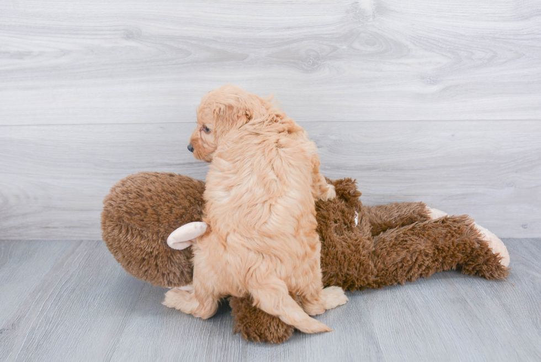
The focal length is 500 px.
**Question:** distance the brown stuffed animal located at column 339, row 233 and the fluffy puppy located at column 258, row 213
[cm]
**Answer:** 17.4cm.

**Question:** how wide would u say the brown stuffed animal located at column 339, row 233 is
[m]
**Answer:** 0.236m.

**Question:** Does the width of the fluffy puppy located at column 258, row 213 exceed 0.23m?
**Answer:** No.

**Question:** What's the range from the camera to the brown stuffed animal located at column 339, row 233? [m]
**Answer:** 0.741m.

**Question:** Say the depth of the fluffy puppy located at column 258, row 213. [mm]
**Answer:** 617mm.

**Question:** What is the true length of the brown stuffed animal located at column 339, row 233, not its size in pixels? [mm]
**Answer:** 589mm.

